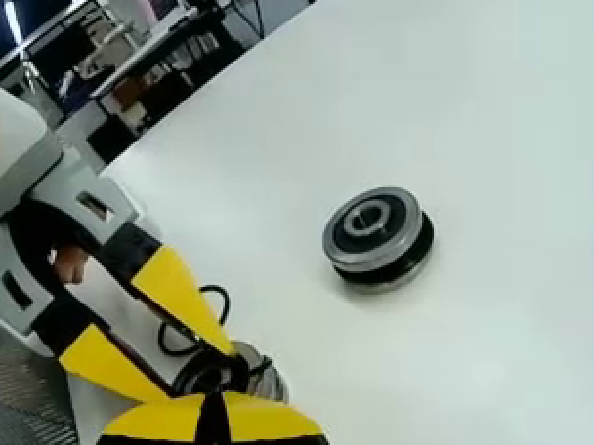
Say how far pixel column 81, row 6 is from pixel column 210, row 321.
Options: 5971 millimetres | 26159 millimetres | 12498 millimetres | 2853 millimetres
5971 millimetres
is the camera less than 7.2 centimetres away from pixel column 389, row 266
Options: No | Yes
No
